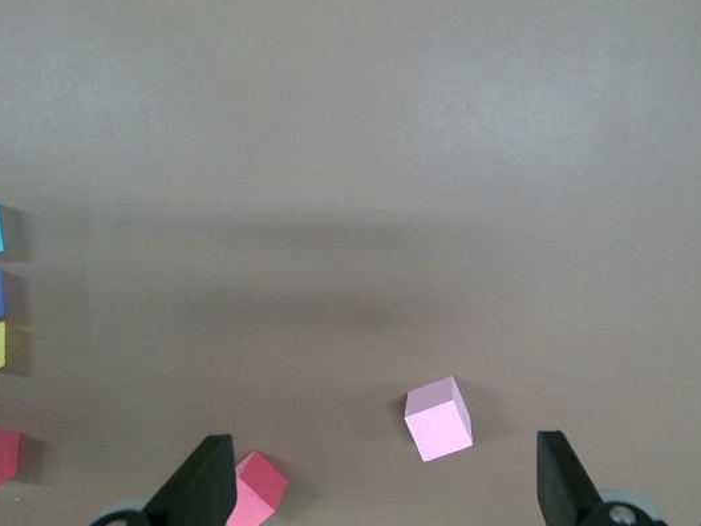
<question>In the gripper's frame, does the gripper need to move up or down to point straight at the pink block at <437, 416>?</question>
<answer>Down</answer>
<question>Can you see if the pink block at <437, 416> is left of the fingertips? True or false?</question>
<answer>False</answer>
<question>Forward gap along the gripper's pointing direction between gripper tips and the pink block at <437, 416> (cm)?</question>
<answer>38.9 centimetres</answer>
